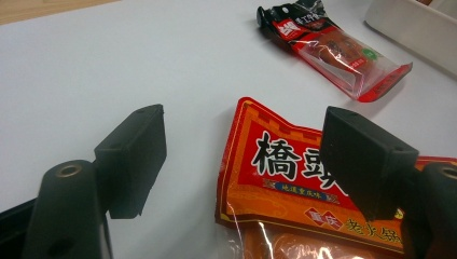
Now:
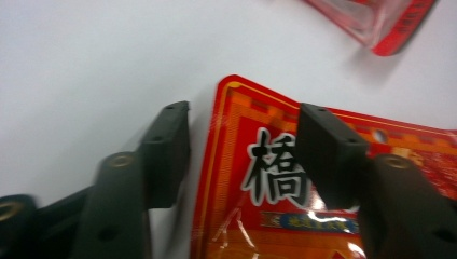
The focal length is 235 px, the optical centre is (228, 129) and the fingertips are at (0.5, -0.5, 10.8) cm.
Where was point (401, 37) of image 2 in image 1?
[376, 95]
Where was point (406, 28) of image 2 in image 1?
[380, 91]
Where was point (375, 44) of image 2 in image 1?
[359, 97]
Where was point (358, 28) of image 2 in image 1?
[348, 88]
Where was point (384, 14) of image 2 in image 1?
[365, 82]
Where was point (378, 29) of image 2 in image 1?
[362, 90]
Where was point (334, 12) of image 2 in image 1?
[333, 77]
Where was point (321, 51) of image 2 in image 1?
[323, 98]
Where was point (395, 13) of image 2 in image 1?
[373, 83]
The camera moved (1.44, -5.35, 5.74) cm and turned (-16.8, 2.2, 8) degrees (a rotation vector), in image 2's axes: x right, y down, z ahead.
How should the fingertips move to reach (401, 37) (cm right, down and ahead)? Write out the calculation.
Same point in image 1: (376, 95)
Lens distortion: small
Corrected for the turn = (376, 95) rotated by (16.8, -2.2, -8) degrees = (367, -1)
Shift in y = -1 - 37 = -38 px
Pixels from centre = -1 - 129 = -130 px
Depth = (focal length * move down - pixels from centre * move ahead) / shift = (235 * (-5.35) - (-130) * 5.74) / (-38) = (-1257.25 - (-746.2)) / (-38) = -511.05 / (-38) = 13.4 cm
Right of the camera ~ 10.0 cm
Down from the camera ~ -5.4 cm
Offset = (right, down, depth) - fingertips = (10.0, -5.4, 13.4) - (0.5, -0.5, 10.8) = (9.5, -4.9, 2.6) cm
If I closed now, would that point be between the fingertips? no
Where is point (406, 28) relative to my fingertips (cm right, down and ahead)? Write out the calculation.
Same point in image 1: (380, 91)
Lens distortion: small
Corrected for the turn = (380, 91) rotated by (16.8, -2.2, -8) degrees = (371, -6)
Shift in x = 371 - 406 = -35 px
Pixels from centre = 371 - 228 = 143 px
Depth = (focal length * move right - pixels from centre * move ahead) / shift = (235 * 1.44 - 143 * 5.74) / (-35) = (338.4 - 820.82) / (-35) = -482.42 / (-35) = 13.8 cm
Right of the camera ~ 10.6 cm
Down from the camera ~ -6.0 cm
Offset = (right, down, depth) - fingertips = (10.6, -6.0, 13.8) - (0.5, -0.5, 10.8) = (10.1, -5.5, 3.0) cm
If I closed now, would that point be between the fingertips? no
